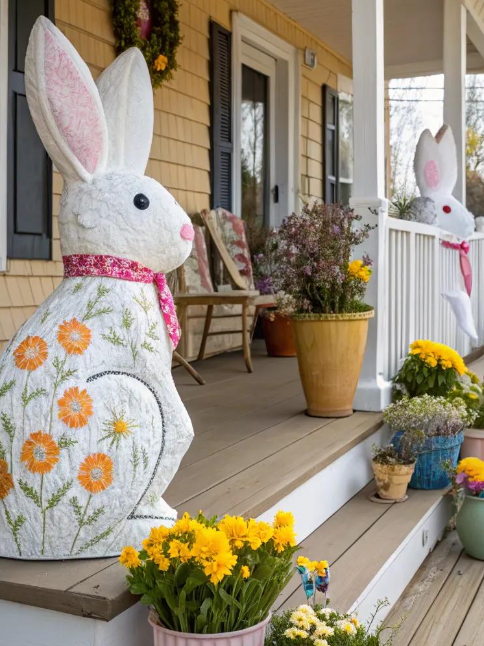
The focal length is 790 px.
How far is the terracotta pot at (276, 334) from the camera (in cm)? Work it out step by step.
Edge pixels: (274, 311), (283, 357)
Real size ≈ 32.3 cm
Size in pixels = √((283 − 274)² + (357 − 311)²) = 47 px
Depth = focal length × real size / size in pixels = 790 × 32.3 / 47 = 542.9 cm
